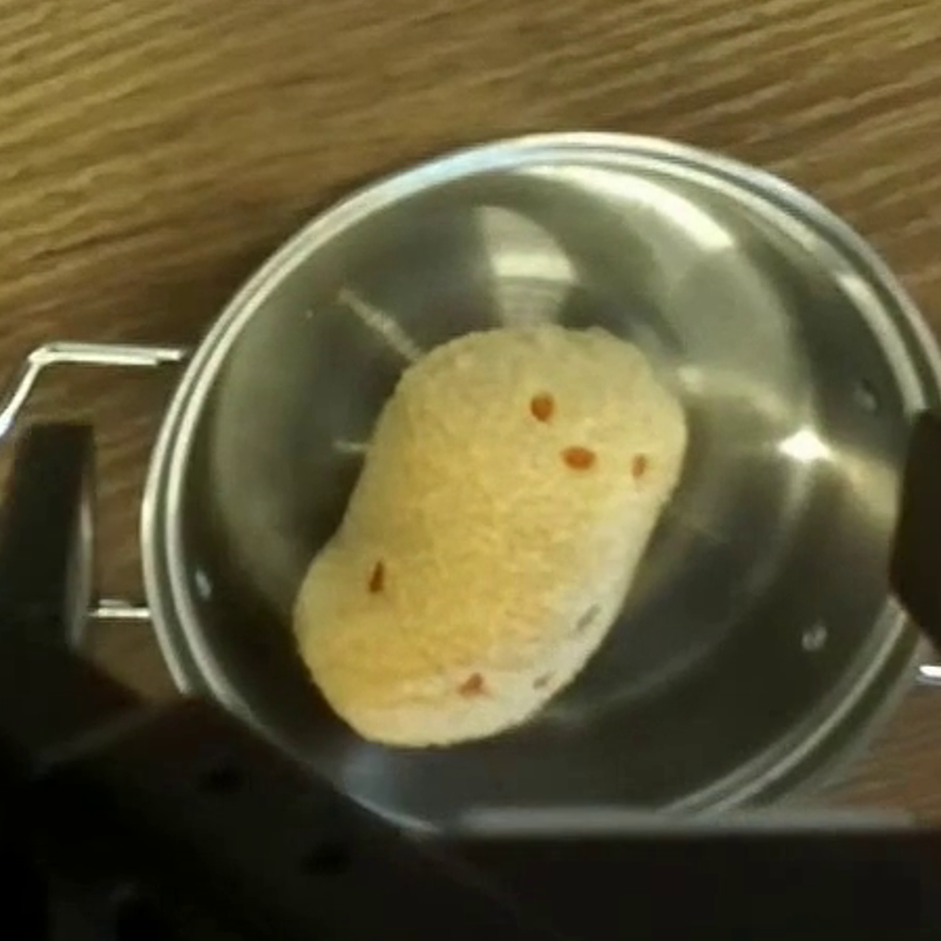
1. Looking at the picture, what's the actual width of the light brown plushy @ (460, 598)? [centimetres] Number only.
3.6
2. What's your best estimate of how long the light brown plushy @ (460, 598) is? [centimetres] Number only.
5.9
3. Please report the distance between the lens and the light brown plushy @ (460, 598). [centimetres] Number only.
19.2
4. Checking: how far is the silver pot @ (608, 231) from my camera right now? [centimetres] Number only.
19.9
